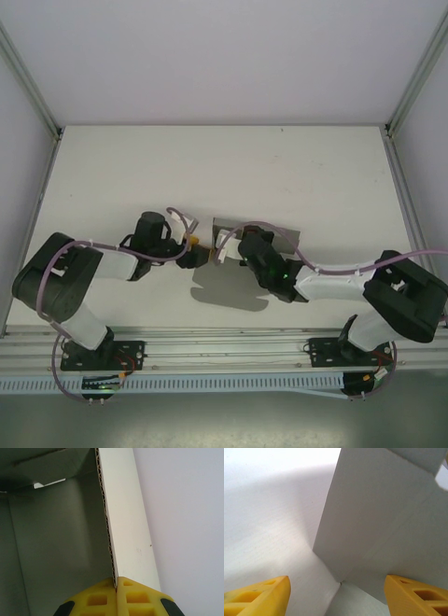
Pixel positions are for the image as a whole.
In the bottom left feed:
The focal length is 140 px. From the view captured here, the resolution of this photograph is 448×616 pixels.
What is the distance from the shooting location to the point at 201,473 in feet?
1.311

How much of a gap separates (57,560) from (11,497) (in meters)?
0.066

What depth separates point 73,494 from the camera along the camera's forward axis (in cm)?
11.4

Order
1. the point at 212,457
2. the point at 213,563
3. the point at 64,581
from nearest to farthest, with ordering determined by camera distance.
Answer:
the point at 64,581 < the point at 212,457 < the point at 213,563

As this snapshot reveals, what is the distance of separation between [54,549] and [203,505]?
45.8cm

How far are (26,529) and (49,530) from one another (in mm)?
19

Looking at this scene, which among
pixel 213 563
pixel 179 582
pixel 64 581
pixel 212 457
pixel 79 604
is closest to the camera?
pixel 79 604

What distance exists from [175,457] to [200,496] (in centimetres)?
14.4

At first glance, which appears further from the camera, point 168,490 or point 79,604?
point 168,490

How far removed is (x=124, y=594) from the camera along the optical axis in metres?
0.068

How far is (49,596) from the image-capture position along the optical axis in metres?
0.112

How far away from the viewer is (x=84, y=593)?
72 millimetres

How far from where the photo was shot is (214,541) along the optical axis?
428 mm

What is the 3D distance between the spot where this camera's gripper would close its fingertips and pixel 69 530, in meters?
0.056

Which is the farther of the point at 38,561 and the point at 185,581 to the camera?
the point at 185,581

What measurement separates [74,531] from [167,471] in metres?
0.437

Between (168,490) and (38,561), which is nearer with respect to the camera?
(38,561)

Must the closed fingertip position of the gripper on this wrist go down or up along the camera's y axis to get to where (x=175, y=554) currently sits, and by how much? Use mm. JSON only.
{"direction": "down", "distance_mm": 46}

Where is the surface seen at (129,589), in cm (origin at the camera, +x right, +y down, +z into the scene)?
(0.9, 3.1, 7.3)

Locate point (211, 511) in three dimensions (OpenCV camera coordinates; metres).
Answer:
(0.301, -0.062, 0.412)

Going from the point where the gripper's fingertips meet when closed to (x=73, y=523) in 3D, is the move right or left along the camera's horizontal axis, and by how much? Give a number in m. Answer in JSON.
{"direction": "left", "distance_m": 0.034}

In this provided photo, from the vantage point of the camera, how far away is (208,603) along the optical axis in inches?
19.07

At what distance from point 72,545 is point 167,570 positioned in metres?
0.505

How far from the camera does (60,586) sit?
0.112 meters

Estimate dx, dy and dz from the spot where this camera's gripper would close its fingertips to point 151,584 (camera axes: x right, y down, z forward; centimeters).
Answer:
(13.7, 15.2, 38.8)

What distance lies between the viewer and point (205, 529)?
0.431m

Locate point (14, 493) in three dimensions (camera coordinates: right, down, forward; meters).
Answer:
(-0.083, -0.032, 0.114)
